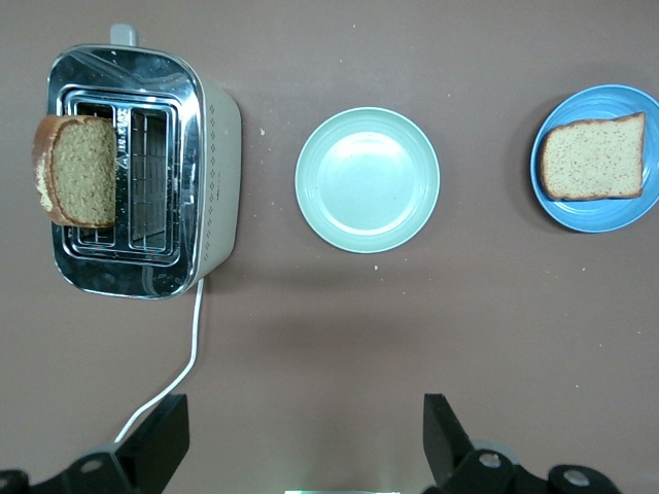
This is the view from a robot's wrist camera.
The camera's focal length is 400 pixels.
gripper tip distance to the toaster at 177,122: 321mm
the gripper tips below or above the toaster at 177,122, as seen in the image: Below
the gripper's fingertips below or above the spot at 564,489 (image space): Above
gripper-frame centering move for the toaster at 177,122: Left: 141mm; up: 167mm
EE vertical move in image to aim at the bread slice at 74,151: Up
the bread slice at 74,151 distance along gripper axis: 209mm
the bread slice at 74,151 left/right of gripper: Left
